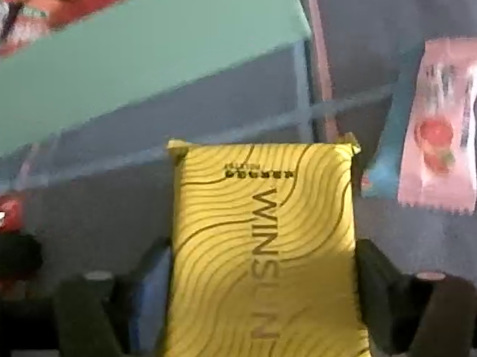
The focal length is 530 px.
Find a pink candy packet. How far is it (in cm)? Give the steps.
Location: (436, 171)
Edges: (408, 120), (476, 125)
Apparent span = sqrt((476 - 408)**2 + (125 - 120)**2) = 68 px
Physical span ~ 2.5 cm
Depth = focal length * physical span / apparent span = 530 * 2.5 / 68 = 19.5 cm
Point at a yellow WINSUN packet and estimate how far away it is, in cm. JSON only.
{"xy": [265, 320], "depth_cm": 12.4}
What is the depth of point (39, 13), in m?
0.34
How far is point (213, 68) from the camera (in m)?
0.27
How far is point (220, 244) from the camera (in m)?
0.14
